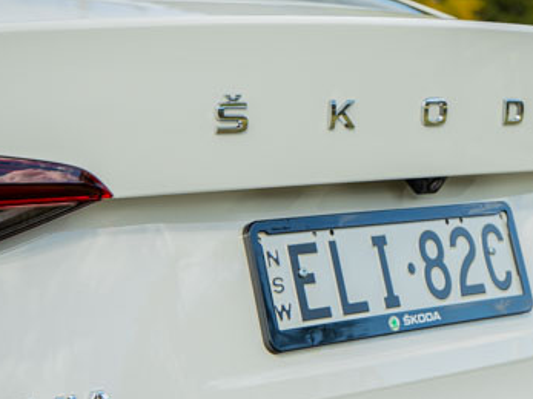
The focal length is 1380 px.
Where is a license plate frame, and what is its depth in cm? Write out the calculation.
Position in the image: (375, 321)
Opposite edges: (252, 284), (523, 266)
Span in the image = √((523 − 252)² + (284 − 266)²) = 272 px
Actual span ≈ 34.4 cm
Depth = focal length × actual span ÷ span in the image = 1380 × 34.4 ÷ 272 = 174.5 cm
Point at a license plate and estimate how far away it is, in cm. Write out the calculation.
Position in the image: (383, 273)
Opposite edges: (254, 283), (521, 258)
Span in the image = √((521 − 254)² + (283 − 258)²) = 268 px
Actual span ≈ 34.5 cm
Depth = focal length × actual span ÷ span in the image = 1380 × 34.5 ÷ 268 = 177.6 cm
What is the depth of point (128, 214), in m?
1.702
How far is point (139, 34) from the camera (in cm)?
168.3
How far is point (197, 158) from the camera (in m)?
1.701
